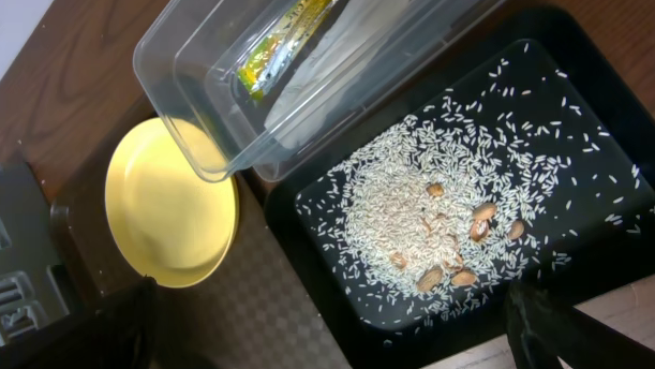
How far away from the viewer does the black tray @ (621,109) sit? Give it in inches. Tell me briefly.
Maybe 9.3 inches.
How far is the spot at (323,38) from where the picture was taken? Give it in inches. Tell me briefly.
Roughly 11.7 inches.
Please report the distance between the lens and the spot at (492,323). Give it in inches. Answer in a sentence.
The spot at (492,323) sits about 10.9 inches away.
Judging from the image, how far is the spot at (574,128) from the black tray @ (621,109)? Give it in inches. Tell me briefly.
1.1 inches
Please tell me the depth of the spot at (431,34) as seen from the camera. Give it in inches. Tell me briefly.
Close to 10.8 inches.
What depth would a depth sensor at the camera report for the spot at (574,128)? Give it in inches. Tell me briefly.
About 9.9 inches from the camera.
